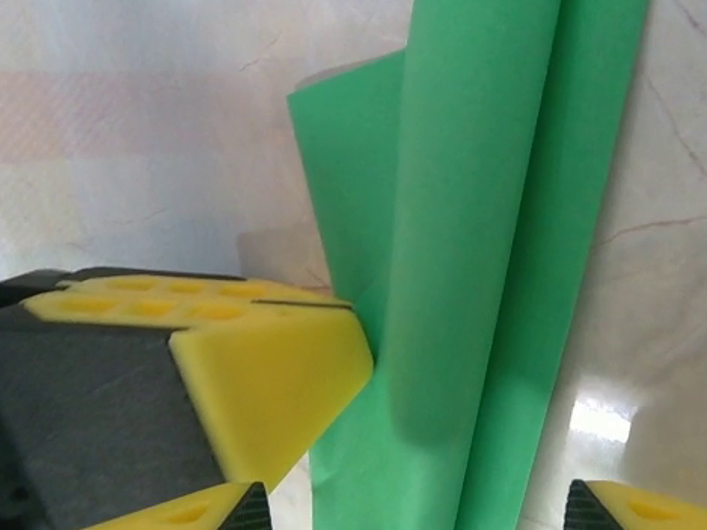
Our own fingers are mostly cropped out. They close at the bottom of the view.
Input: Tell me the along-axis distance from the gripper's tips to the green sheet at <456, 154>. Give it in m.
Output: The green sheet at <456, 154> is 0.013 m ahead.
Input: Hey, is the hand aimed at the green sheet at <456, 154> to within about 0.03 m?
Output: No
